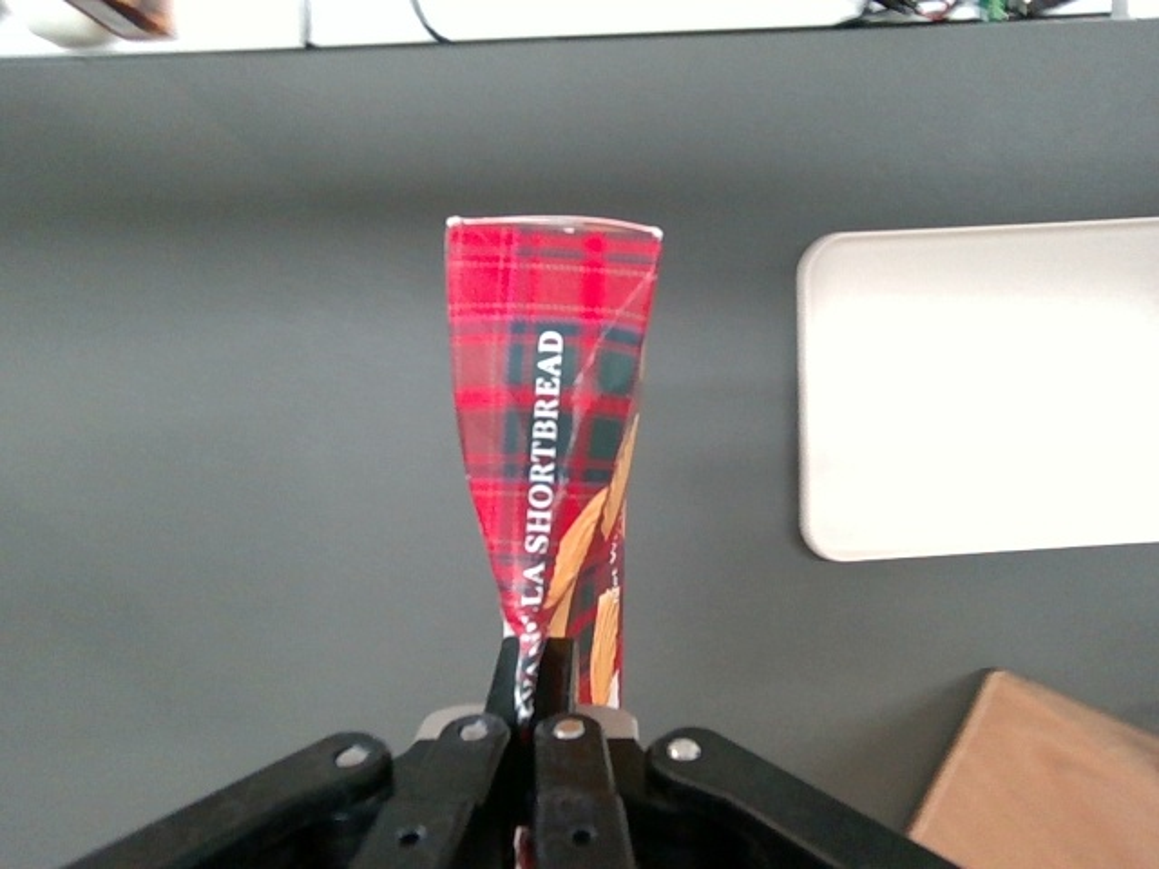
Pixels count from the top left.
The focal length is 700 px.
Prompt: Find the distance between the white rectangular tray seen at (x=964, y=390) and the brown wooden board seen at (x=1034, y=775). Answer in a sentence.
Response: The segment joining the white rectangular tray seen at (x=964, y=390) and the brown wooden board seen at (x=1034, y=775) has a length of 297 millimetres.

